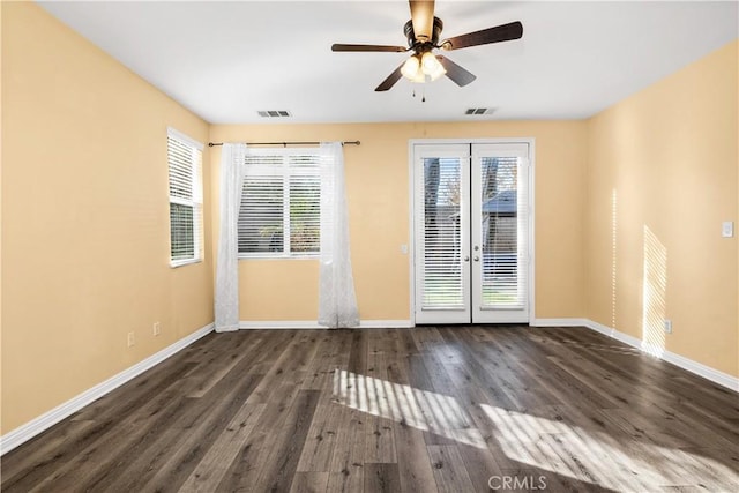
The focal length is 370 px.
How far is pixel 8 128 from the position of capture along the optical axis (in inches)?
86.6

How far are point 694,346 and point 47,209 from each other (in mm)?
5264

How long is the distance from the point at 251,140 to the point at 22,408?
3.70m

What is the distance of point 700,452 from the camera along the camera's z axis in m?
2.11

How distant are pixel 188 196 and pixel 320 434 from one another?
11.2 ft

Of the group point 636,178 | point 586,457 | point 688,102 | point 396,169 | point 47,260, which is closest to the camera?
point 586,457

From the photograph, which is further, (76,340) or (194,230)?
(194,230)

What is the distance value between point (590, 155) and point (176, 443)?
5462 millimetres

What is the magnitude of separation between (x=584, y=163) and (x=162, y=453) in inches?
217

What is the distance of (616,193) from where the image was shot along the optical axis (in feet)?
14.4

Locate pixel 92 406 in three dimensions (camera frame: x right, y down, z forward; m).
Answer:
(-2.06, 1.20, 2.75)

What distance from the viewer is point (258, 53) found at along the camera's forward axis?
3.06 metres

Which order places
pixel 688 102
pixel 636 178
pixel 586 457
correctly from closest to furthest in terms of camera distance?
pixel 586 457, pixel 688 102, pixel 636 178

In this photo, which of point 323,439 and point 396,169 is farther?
point 396,169

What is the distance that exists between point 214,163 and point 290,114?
1304mm

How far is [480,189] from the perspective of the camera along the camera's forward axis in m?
5.00

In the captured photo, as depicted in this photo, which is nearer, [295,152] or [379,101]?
[379,101]

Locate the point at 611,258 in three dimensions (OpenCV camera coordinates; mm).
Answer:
(2934, 140, 4469)

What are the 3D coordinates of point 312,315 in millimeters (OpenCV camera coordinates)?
(-779, 944, 5020)

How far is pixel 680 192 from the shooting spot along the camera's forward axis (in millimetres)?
3465

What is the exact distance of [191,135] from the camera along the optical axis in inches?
177

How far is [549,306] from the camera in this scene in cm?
502

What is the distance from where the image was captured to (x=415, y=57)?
2.39m
